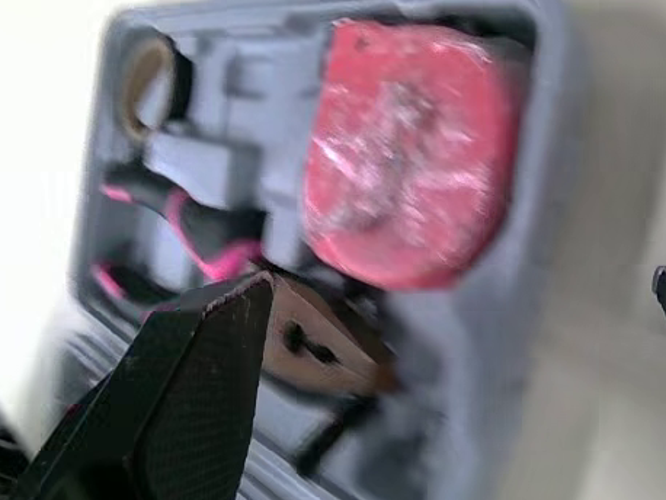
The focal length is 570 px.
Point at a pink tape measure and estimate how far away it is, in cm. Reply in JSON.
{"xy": [406, 154], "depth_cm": 12.2}
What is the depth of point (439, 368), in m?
0.123
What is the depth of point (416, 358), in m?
0.130
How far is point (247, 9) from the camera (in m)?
0.173
